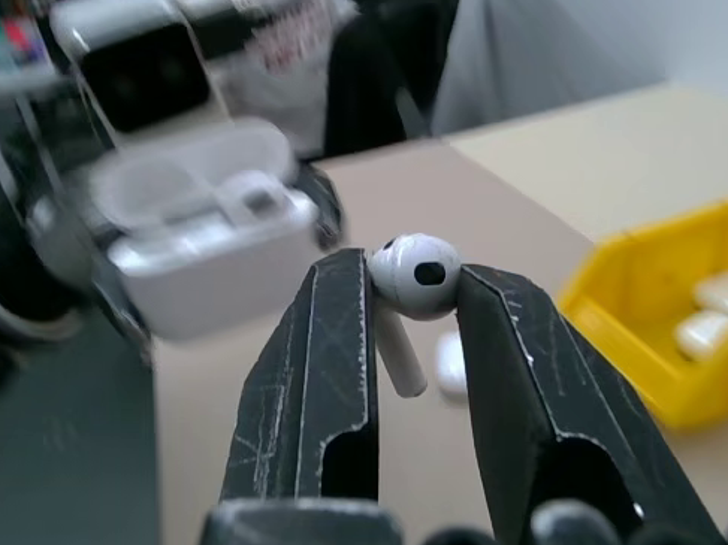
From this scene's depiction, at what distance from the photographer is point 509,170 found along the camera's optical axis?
0.657m

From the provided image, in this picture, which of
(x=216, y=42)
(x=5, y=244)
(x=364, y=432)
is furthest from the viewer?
(x=5, y=244)

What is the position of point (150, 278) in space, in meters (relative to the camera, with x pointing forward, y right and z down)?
(0.146, -0.052, 0.001)

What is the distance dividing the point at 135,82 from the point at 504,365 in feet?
0.573

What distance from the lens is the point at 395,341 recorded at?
0.109m

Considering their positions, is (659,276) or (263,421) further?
(659,276)

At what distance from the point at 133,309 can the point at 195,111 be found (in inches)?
3.43

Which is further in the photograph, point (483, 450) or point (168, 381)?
point (168, 381)

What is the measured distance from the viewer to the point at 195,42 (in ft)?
0.660

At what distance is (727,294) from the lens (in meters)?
0.395

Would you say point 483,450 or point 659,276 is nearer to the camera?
point 483,450

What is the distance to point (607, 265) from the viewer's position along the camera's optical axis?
379 millimetres

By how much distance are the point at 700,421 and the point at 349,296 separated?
320mm

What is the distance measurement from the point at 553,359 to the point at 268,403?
0.106ft

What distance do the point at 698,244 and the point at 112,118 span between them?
377 millimetres

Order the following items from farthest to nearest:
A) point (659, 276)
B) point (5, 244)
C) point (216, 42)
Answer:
1. point (659, 276)
2. point (5, 244)
3. point (216, 42)

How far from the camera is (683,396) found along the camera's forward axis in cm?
31.3

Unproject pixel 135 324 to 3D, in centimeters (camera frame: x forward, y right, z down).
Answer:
(15.7, -6.0, 1.4)

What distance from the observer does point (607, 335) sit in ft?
1.183

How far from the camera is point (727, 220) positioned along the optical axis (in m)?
0.403

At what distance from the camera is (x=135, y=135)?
20.6cm

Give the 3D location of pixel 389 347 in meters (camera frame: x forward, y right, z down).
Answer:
(0.110, 0.005, 0.014)
